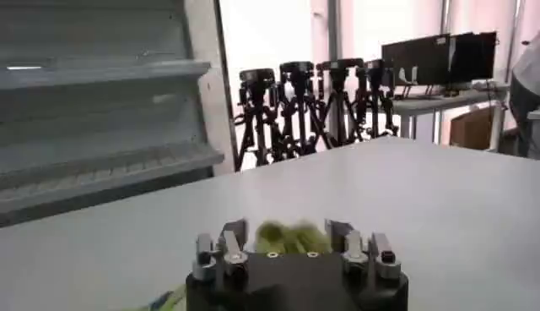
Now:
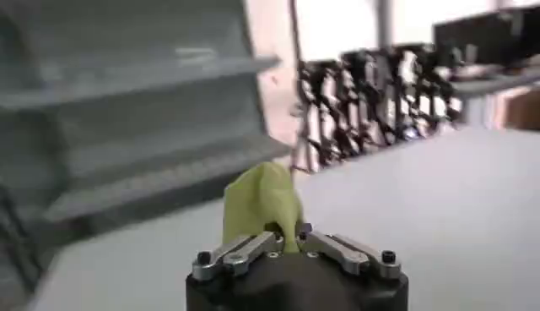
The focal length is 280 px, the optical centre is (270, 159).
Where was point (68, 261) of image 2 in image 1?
out of view
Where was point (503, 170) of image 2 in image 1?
[400, 174]
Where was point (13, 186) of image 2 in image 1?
out of view
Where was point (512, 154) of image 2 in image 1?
[417, 160]
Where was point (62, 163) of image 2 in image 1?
out of view
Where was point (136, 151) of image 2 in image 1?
[59, 153]
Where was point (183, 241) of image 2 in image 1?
[38, 240]
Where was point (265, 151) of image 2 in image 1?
[200, 158]
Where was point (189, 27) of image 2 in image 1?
[125, 28]
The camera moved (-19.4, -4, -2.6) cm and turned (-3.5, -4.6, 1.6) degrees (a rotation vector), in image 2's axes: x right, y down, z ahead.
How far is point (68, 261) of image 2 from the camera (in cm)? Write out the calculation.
Same point in image 1: out of view, so can't triangulate
Depth ≈ 54.9 cm
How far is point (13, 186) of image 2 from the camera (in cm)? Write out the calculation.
Same point in image 1: out of view, so can't triangulate
Depth ≈ 88.7 cm
